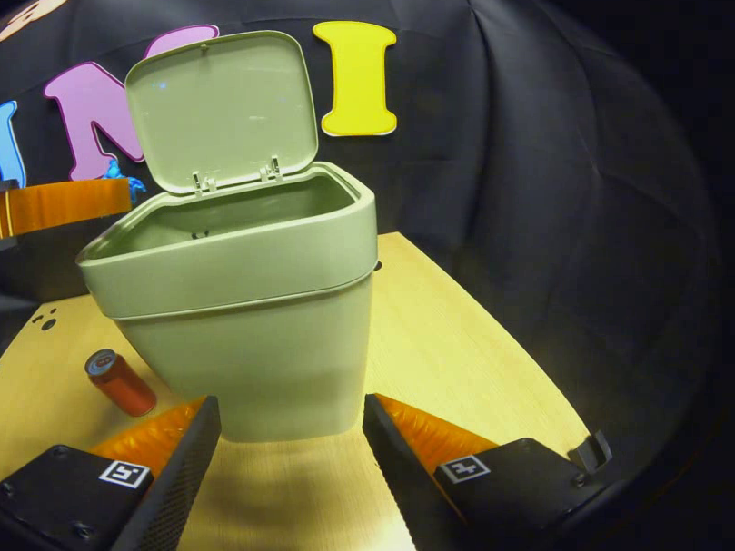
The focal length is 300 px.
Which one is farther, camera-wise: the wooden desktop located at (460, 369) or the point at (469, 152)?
point at (469, 152)
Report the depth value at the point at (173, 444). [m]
0.074
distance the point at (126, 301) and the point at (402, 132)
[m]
0.582
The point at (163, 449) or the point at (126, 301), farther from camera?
point at (126, 301)
